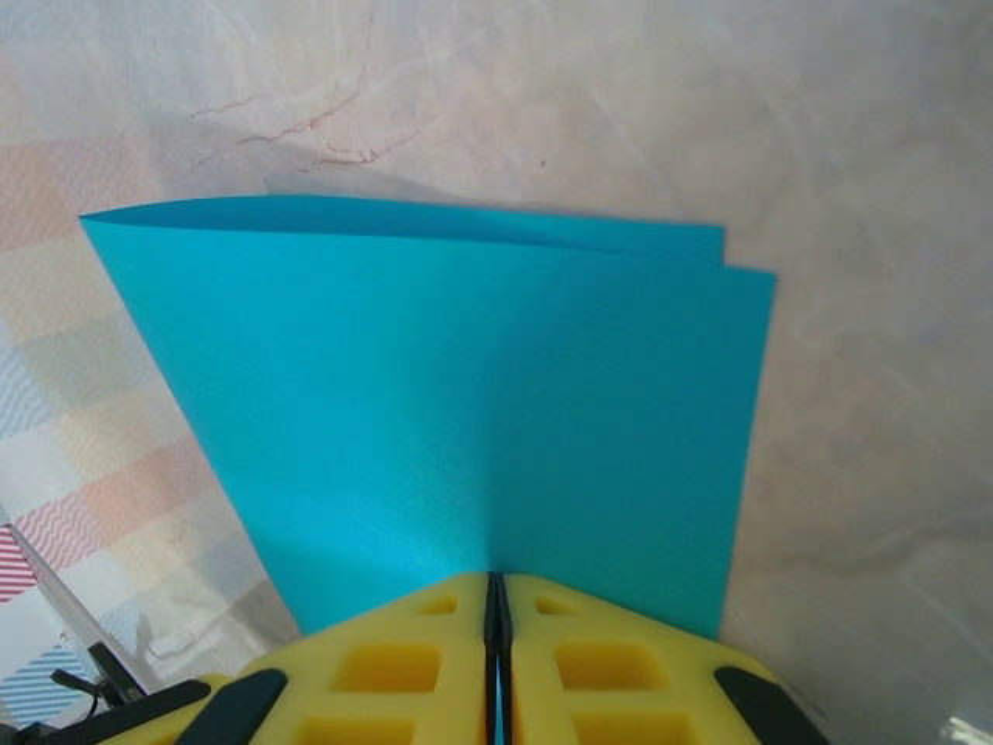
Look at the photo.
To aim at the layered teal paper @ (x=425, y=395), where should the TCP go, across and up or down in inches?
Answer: 0.4 inches left / 1.4 inches up
